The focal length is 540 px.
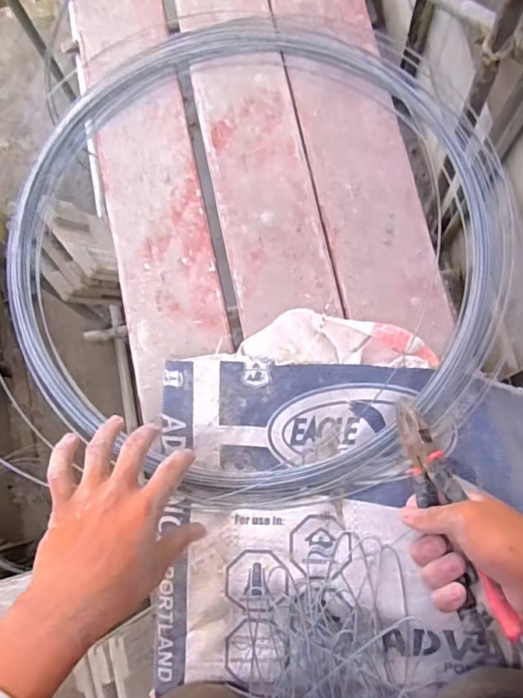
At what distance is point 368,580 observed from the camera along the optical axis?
0.45 metres

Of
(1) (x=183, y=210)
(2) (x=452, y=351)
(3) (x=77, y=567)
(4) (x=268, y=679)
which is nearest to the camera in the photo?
(3) (x=77, y=567)

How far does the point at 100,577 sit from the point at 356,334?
30.6 cm

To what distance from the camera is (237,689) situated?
0.43m

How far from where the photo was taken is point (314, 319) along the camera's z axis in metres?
0.51

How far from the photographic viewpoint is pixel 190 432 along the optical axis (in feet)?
1.67

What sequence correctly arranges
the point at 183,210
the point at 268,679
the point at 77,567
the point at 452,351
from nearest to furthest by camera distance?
the point at 77,567 < the point at 268,679 < the point at 452,351 < the point at 183,210

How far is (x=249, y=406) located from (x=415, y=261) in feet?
0.73

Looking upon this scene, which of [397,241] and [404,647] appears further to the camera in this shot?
[397,241]

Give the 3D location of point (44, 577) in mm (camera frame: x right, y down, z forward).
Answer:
(-142, 150, 350)

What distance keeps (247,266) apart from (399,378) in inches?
7.33

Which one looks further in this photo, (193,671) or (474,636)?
(193,671)

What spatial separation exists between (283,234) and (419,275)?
144 mm

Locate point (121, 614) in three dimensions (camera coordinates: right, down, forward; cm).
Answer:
(-9.4, 17.8, 35.6)

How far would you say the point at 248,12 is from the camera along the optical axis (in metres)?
0.61

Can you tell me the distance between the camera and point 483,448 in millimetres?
485

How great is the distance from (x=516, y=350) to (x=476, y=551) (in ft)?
5.97

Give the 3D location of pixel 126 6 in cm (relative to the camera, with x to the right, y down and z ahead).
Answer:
(-15.0, -38.2, 62.5)

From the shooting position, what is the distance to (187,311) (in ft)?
1.79

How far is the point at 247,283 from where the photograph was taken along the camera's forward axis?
539mm

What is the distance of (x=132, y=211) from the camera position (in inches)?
22.46

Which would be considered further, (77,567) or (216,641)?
(216,641)

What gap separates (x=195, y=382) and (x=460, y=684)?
341 mm
